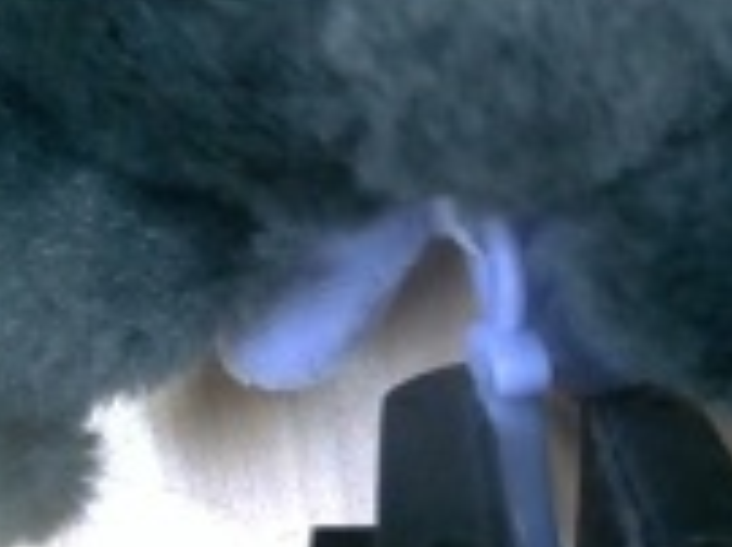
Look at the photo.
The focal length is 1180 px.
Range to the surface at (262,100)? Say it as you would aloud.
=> Eight centimetres.
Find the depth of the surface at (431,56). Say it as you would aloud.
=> Eight centimetres.
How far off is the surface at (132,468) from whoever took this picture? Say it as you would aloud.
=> Thirteen centimetres.
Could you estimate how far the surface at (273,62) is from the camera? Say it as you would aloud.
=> Eight centimetres.
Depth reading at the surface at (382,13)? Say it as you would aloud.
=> Eight centimetres.
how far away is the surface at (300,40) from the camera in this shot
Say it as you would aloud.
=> Eight centimetres.
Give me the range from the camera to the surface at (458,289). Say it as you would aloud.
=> Eleven centimetres.
